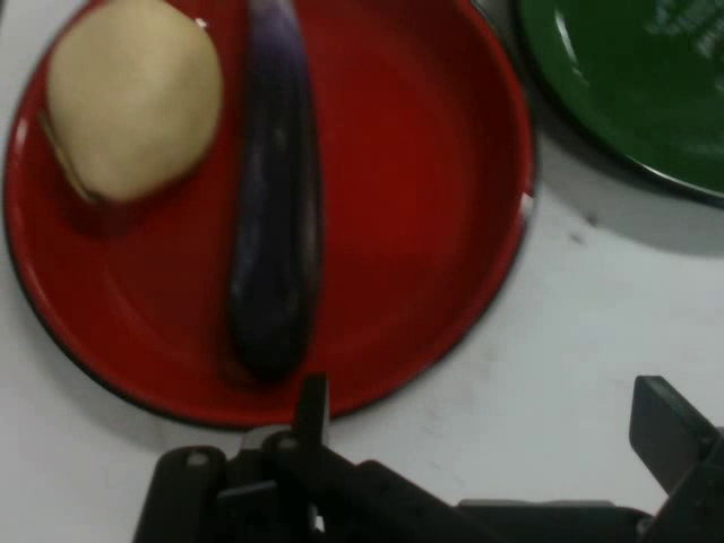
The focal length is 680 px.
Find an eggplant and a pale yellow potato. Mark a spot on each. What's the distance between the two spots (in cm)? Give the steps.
Eggplant: pixel (274, 192), depth ≈ 30.3 cm
Pale yellow potato: pixel (134, 95), depth ≈ 28.5 cm
Gap across the image ≈ 6.7 cm
Depth gap = 30.3 - 28.5 = 1.8 cm
Straight-line distance = √(gap across the image² + depth gap²) = √(6.7² + 1.8²) = 6.9 cm
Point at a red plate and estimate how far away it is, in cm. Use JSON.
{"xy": [436, 170], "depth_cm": 33.0}
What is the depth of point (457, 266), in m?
0.314
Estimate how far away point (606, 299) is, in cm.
31.4
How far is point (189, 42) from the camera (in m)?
0.299
